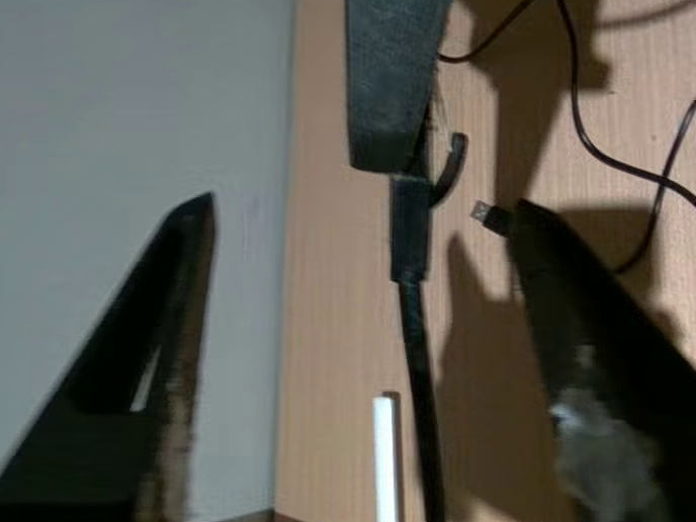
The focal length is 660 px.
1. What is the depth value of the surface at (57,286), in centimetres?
40.5
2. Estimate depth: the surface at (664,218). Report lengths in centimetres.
38.1
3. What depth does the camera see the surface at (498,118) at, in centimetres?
45.6
